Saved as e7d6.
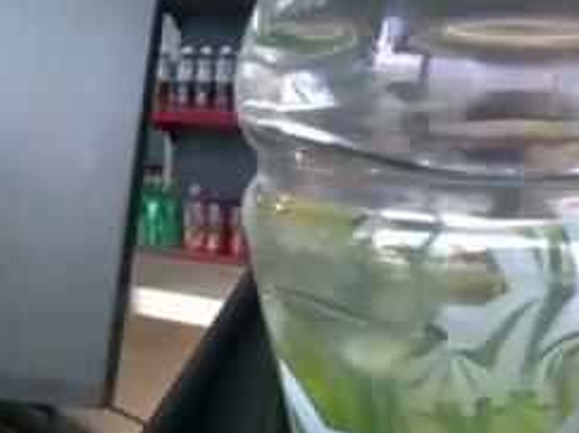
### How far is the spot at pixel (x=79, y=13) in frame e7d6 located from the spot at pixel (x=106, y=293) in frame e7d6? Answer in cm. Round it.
The direct distance between the spot at pixel (x=79, y=13) in frame e7d6 and the spot at pixel (x=106, y=293) in frame e7d6 works out to 19 centimeters.

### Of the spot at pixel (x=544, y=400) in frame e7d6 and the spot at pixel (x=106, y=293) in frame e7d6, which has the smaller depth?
Comparing the spot at pixel (x=544, y=400) in frame e7d6 with the spot at pixel (x=106, y=293) in frame e7d6, the nearer to the camera is the spot at pixel (x=544, y=400) in frame e7d6.

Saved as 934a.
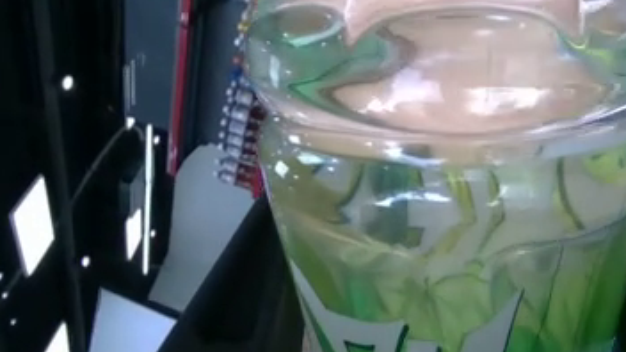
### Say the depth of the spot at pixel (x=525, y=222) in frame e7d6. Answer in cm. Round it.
The camera sees the spot at pixel (x=525, y=222) in frame e7d6 at a depth of 8 centimeters.

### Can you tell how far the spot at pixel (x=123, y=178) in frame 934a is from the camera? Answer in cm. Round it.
The spot at pixel (x=123, y=178) in frame 934a is at a depth of 404 centimeters.

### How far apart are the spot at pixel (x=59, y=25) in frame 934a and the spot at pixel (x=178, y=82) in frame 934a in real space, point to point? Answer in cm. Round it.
The direct distance between the spot at pixel (x=59, y=25) in frame 934a and the spot at pixel (x=178, y=82) in frame 934a works out to 152 centimeters.

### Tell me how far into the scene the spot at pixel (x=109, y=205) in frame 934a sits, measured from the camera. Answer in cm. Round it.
The z-distance from the camera to the spot at pixel (x=109, y=205) in frame 934a is 398 centimeters.

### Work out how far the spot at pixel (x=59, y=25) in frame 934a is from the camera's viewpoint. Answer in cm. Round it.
The camera is separated from the spot at pixel (x=59, y=25) in frame 934a by 320 centimeters.

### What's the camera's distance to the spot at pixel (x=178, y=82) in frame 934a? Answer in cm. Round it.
The distance between the lens and the spot at pixel (x=178, y=82) in frame 934a is 200 centimeters.

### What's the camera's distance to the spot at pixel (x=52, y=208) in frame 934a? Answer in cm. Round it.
The spot at pixel (x=52, y=208) in frame 934a appears at a camera distance of 350 centimeters.

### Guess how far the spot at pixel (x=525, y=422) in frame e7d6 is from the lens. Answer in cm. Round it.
The camera sees the spot at pixel (x=525, y=422) in frame e7d6 at a depth of 8 centimeters.

